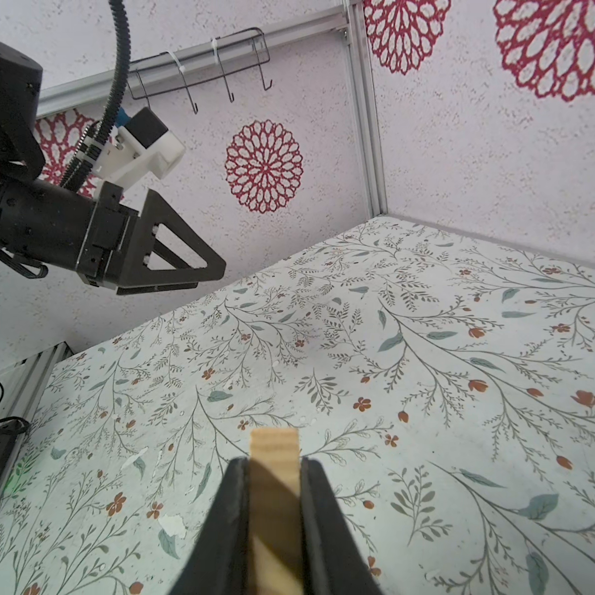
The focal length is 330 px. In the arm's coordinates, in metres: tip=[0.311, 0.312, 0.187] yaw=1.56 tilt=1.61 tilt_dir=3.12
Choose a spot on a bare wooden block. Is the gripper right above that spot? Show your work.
Bare wooden block: at (274, 565)
Where the gripper would land: (272, 479)
Offset right in the image: about 0.001 m
Offset up in the image: about -0.022 m
Image right, in the arm's axes = (cos(yaw), sin(yaw)) = (cos(1.56), sin(1.56)) = (0.011, 1.000)
Image up, in the arm's axes = (-sin(yaw), cos(yaw)) = (-1.000, 0.011)
Move = offset right * image right + offset up * image up = 0.001 * (0.011, 1.000) + (-0.022) * (-1.000, 0.011) = (0.022, 0.001) m
New position = tip + move = (0.311, 0.312) + (0.022, 0.001) = (0.333, 0.313) m
Distance to move = sqrt(0.022^2 + 0.001^2) = 0.022 m
Lined up (within 0.02 m)? 0.022 >= 0.02, so no
